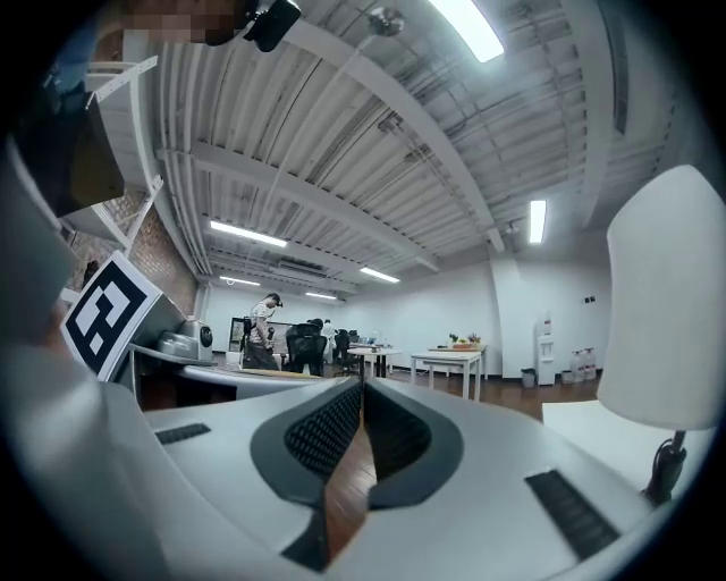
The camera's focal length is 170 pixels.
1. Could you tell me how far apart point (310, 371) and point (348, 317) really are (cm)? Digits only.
385
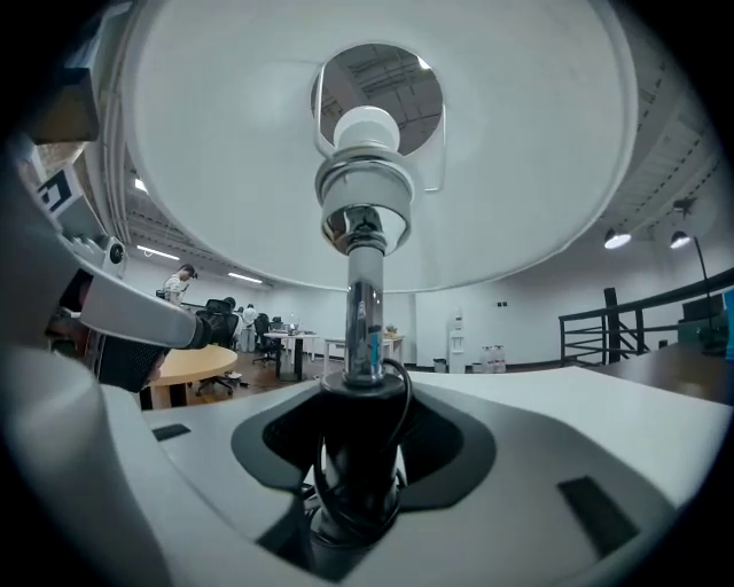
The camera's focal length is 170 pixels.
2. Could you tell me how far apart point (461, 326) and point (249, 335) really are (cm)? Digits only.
506
